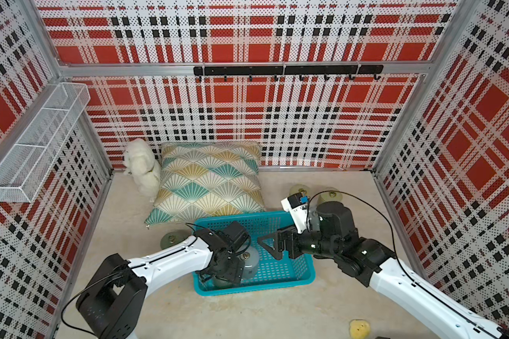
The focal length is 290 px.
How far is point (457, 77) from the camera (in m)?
0.844
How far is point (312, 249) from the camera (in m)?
0.644
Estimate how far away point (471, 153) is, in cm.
79.5
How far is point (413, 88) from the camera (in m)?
0.991
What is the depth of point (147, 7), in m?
0.793
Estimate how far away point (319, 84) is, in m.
0.989
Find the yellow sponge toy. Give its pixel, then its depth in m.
(358, 329), 0.801 m
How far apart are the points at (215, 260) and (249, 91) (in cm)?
64.2
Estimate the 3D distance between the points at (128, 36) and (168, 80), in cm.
17.2
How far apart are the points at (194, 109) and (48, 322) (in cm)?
85.5
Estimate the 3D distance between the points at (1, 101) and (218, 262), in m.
0.675
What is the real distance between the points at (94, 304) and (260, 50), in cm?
82.4
